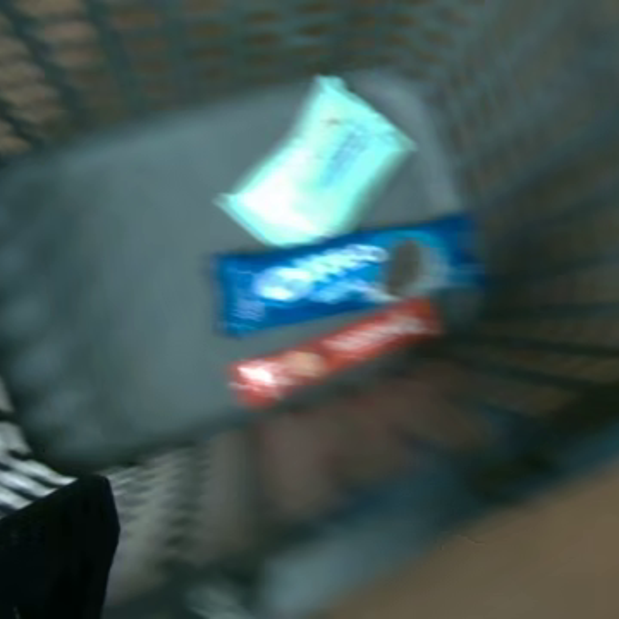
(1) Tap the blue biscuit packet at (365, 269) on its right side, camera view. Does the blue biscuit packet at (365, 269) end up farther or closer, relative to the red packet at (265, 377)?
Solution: Closer.
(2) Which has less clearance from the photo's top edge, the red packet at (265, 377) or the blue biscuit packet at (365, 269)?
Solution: The blue biscuit packet.
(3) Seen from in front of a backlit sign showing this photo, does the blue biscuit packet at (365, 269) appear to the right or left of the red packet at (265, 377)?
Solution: Right.
